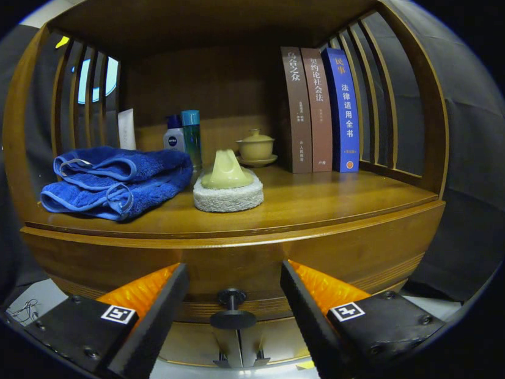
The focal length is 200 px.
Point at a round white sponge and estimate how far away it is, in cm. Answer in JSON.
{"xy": [230, 199], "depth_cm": 18.2}
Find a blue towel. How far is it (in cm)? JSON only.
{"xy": [157, 170], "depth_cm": 22.9}
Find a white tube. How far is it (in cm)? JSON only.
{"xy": [127, 139], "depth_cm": 38.5}
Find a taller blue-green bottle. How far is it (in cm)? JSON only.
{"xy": [189, 115], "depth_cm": 36.8}
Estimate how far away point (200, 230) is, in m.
0.152
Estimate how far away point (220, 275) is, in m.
0.136
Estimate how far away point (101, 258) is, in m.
0.134
